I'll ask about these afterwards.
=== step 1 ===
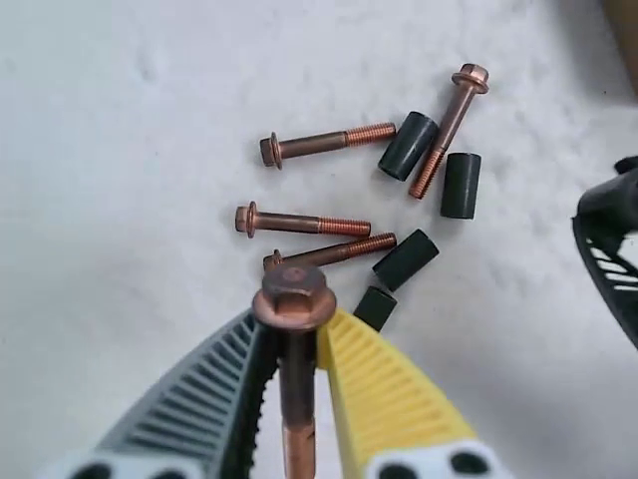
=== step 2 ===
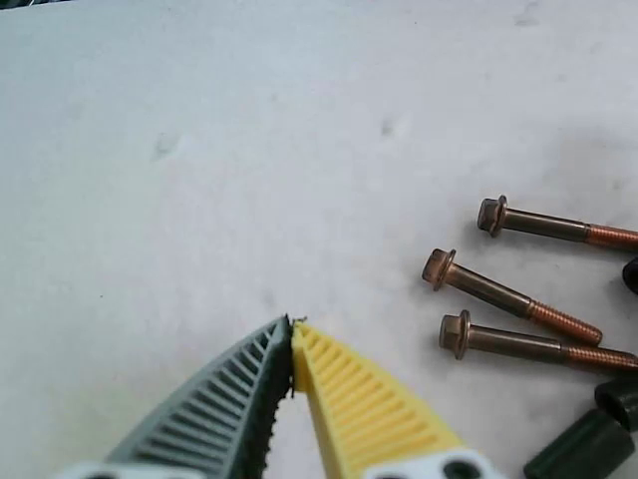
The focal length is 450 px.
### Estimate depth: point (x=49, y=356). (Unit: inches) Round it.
9 in.

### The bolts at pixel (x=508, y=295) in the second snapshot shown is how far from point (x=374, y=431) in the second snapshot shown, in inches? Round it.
5 in.

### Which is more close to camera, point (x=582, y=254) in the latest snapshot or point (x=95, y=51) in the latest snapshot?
Point (x=582, y=254) in the latest snapshot.

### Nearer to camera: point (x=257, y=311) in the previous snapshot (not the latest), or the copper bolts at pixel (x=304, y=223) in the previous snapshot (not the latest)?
Point (x=257, y=311) in the previous snapshot (not the latest).

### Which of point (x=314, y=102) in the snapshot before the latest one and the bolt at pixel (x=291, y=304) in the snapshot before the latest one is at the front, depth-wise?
The bolt at pixel (x=291, y=304) in the snapshot before the latest one.

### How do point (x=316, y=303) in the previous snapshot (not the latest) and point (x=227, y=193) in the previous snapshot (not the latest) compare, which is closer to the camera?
Point (x=316, y=303) in the previous snapshot (not the latest).

